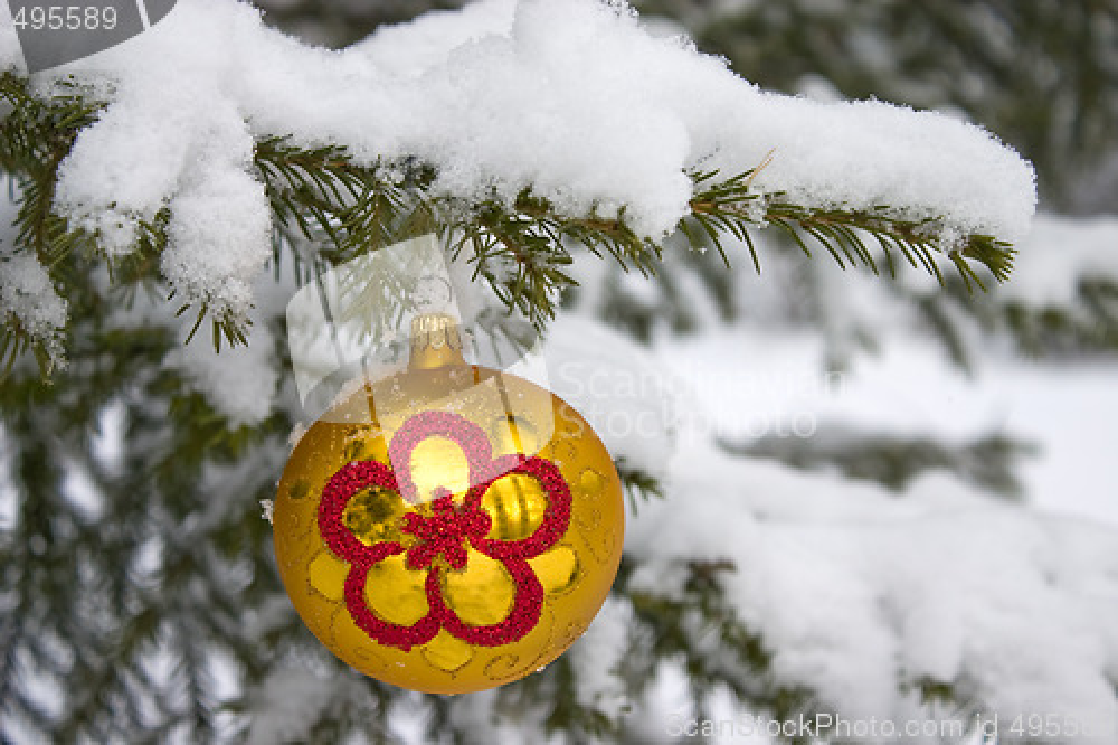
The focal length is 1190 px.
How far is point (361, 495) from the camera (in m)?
0.267
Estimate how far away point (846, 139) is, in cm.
26.6
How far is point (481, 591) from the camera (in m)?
0.269
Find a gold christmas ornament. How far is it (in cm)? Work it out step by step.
Location: (448, 522)
Edges: (309, 625), (582, 419)
Span in pixels = √((582 - 309)² + (625 - 419)²) = 342 px
True span ≈ 7.8 cm
Depth = focal length × true span / span in pixels = 1190 × 7.8 / 342 = 27.1 cm
